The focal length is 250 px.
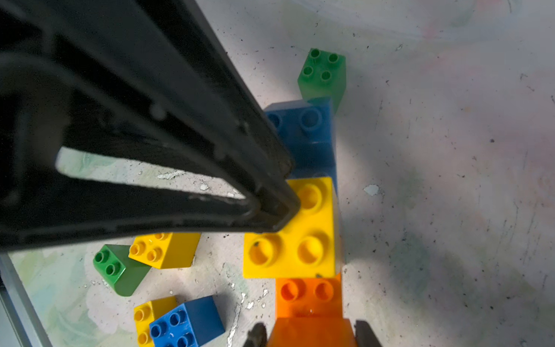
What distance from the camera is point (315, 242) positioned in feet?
0.268

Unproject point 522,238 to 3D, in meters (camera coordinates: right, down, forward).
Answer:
(0.191, 0.047, 0.173)

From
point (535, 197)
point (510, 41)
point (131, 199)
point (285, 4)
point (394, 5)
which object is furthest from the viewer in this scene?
point (285, 4)

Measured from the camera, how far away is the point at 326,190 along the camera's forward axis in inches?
3.33

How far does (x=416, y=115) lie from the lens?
0.734 ft

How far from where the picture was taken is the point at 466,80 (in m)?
0.221

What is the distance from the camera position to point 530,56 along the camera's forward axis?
0.211m

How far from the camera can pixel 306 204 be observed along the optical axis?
3.35 inches

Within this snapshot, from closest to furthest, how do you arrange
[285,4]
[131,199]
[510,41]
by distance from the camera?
[131,199], [510,41], [285,4]

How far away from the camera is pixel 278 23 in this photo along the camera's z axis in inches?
11.68

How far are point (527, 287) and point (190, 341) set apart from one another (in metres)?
0.250

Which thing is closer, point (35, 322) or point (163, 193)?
point (163, 193)

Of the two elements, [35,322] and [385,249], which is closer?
[385,249]

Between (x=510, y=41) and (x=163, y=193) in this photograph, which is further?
(x=510, y=41)

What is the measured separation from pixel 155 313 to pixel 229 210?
7.19 inches

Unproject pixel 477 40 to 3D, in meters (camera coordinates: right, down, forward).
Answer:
(0.192, -0.119, 0.229)

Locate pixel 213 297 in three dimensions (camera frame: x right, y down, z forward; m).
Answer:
(-0.055, 0.103, 0.224)

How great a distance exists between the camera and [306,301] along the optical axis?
0.092 m

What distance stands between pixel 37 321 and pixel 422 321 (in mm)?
360

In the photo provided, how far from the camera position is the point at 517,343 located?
15.6 cm

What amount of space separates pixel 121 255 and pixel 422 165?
274mm

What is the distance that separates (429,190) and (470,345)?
0.111m
